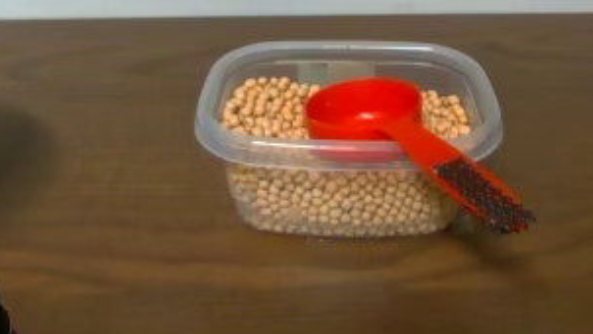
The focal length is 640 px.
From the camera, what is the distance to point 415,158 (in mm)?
285

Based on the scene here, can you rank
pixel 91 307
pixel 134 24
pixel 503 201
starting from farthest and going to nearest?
1. pixel 134 24
2. pixel 91 307
3. pixel 503 201

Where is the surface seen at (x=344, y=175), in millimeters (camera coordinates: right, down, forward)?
(24, 4, 315)

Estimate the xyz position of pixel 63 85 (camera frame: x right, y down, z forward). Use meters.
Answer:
(-0.183, -0.065, 0.503)

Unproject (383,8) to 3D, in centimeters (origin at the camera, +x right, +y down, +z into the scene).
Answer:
(8.5, -15.3, 60.2)

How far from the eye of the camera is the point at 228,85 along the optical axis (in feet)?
1.202

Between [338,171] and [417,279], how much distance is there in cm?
7.0

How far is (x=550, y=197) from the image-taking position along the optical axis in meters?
0.379

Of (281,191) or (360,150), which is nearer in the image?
(360,150)

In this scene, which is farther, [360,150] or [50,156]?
[50,156]

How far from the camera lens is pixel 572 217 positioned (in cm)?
36.4

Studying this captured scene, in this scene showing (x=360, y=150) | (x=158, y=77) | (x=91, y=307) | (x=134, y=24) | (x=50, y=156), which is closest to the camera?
(x=360, y=150)

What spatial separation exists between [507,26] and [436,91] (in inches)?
9.29

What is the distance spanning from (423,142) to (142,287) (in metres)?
0.158

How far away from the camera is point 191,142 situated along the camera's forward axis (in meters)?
0.434

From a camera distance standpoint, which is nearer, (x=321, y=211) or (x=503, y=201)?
(x=503, y=201)

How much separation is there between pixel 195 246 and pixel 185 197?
0.043 metres

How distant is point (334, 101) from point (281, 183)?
0.062 m

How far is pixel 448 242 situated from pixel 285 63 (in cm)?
14.3

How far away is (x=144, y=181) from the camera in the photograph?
0.401 meters

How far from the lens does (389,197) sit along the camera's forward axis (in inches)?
12.84

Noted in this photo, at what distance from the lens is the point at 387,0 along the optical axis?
1.960 feet

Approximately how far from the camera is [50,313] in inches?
12.56
